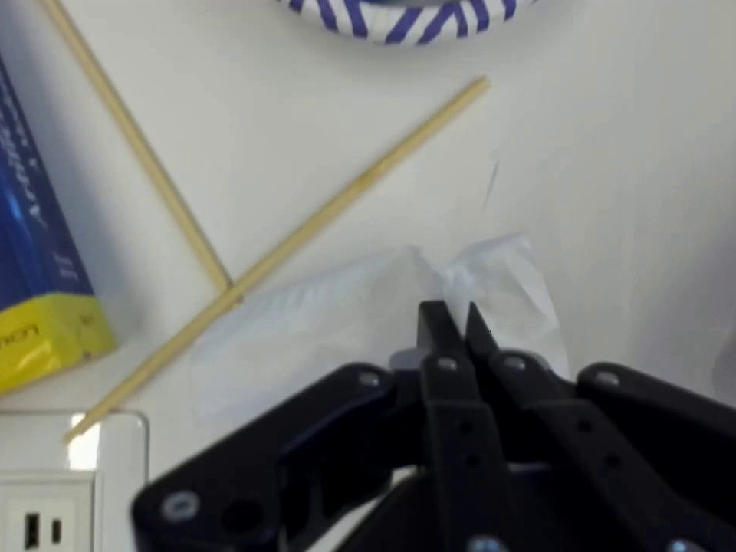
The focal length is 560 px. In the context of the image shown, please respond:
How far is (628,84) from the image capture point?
0.248 metres

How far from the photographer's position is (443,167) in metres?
0.239

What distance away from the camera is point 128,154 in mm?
228

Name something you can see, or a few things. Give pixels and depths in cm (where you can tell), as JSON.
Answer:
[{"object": "power strip", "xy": [122, 491]}, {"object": "table", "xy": [623, 129], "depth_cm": 24.7}, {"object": "wipe", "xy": [301, 329]}, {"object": "patterned bowl", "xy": [377, 23], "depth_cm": 20.2}]

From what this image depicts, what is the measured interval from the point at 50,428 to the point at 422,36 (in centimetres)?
20.8

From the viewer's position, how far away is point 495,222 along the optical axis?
0.240m

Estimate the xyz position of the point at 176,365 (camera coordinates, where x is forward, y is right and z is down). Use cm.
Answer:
(22.6, -7.8, 3.6)

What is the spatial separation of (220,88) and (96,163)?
0.060 meters

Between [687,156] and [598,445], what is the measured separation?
0.201 meters

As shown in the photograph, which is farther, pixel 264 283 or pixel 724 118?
pixel 724 118

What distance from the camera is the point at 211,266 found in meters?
0.226

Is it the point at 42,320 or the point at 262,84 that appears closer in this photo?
the point at 42,320

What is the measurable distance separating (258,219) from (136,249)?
52 millimetres

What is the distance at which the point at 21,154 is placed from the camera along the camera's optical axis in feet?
0.669

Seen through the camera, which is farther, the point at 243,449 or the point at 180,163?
the point at 180,163

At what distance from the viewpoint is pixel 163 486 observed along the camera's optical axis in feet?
0.289

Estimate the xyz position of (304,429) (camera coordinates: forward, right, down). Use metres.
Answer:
(0.102, -0.012, 0.028)

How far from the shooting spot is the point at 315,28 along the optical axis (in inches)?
9.32
